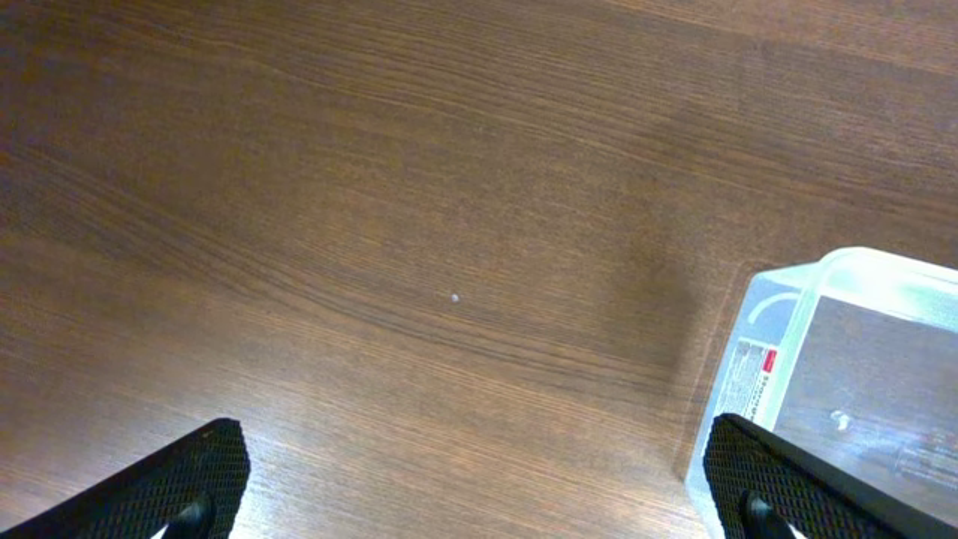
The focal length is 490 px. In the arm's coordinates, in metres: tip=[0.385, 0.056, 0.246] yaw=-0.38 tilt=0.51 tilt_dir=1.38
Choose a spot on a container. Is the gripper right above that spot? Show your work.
Container: at (836, 373)
Going straight down, the gripper lands at: (516, 332)
Error right in the image ≈ 0.218 m
Error up in the image ≈ -0.026 m
Image right, in the arm's axes = (cos(yaw), sin(yaw)) = (cos(-0.38), sin(-0.38)) = (0.929, -0.371)
Image up, in the arm's axes = (-sin(yaw), cos(yaw)) = (0.371, 0.929)
Move = error right × image right + error up × image up = 0.218 × (0.929, -0.371) + (-0.026) × (0.371, 0.929) = (0.193, -0.105) m
Goal = tip + move = (0.385, 0.056) + (0.193, -0.105) = (0.578, -0.049) m
Length of the move = √(0.193² + (-0.105)²) = 0.220 m
Lined up (within 0.02 m)? 0.220 ≥ 0.02, so no
